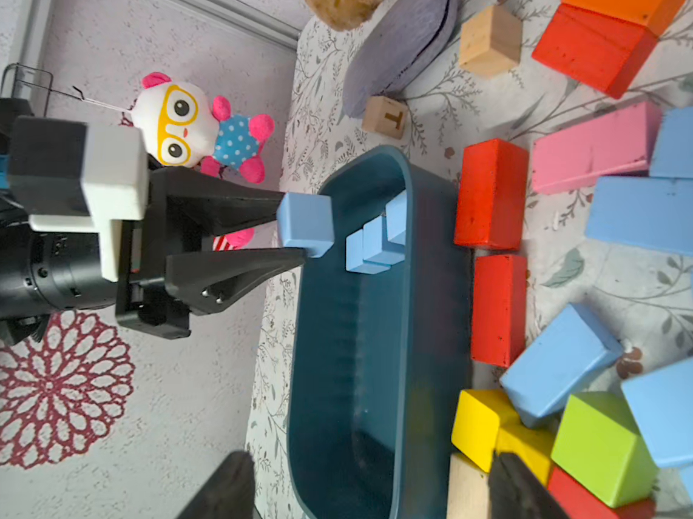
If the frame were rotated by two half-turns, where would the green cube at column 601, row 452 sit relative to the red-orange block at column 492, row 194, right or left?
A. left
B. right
B.

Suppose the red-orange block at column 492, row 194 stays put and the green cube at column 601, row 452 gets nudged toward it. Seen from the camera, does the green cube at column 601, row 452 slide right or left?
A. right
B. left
B.

